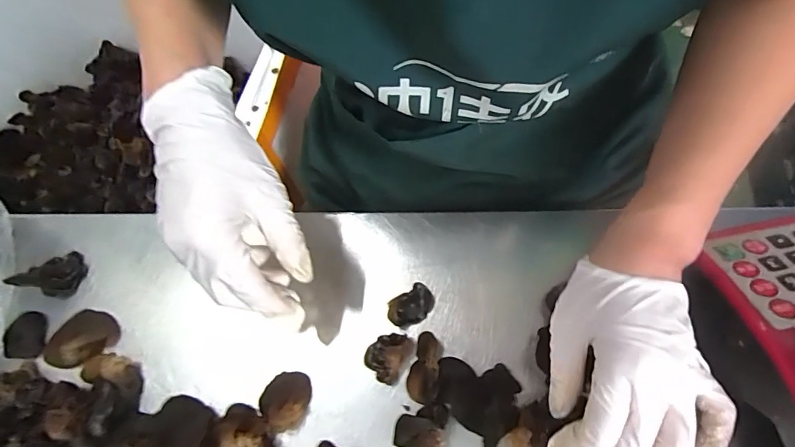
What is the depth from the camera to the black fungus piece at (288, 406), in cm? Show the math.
Edges: (285, 372), (285, 433)
Actual span parallel to the image plane: about 4.3 cm
Span in the image = 433 - 372 = 61 px
Focal length: about 440 px
Distance from the camera = focal length * actual span / span in the image = 440 * 4.3 / 61 = 31.0 cm
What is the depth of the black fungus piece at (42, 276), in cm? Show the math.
Edges: (8, 285), (80, 253)
Actual span parallel to the image plane: about 6.1 cm
Span in the image = sqrt((80 - 8)^2 + (285 - 253)^2) = 79 px
Distance from the camera = focal length * actual span / span in the image = 440 * 6.1 / 79 = 34.0 cm
